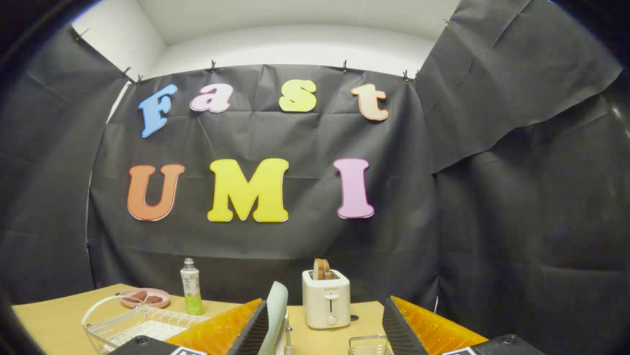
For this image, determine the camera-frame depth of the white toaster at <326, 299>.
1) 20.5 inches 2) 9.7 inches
1
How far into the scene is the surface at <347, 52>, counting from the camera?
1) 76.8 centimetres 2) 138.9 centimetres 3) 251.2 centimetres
2
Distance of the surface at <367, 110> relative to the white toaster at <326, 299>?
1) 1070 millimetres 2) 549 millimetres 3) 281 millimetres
1
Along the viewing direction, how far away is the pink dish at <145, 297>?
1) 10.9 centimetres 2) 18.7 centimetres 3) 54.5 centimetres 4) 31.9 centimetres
3
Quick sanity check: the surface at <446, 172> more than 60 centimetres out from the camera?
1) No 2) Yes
2
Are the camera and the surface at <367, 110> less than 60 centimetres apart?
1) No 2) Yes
1
